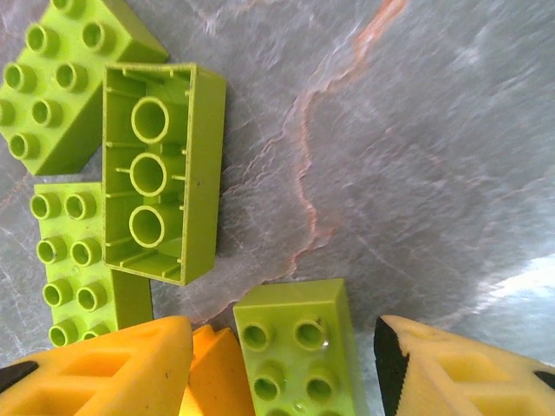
How much distance separates the camera from the studded lime brick at pixel [295, 354], in cm? No need to be exact.
9 cm
For the point at [87, 307] and the point at [510, 377], whose distance to the camera is larger?
the point at [87, 307]
The point at [438, 165] — depth, in cm? No need to be exact.
10 cm
Given 5 cm, is the upturned hollow brick at pixel [160, 173] nearer the camera than that?
no
Need the farther of the point at [52, 196] and the point at [485, 84] from the camera.
the point at [52, 196]
What is the distance between the camera and the point at [292, 124], in cm? No need to be exact.
11 cm
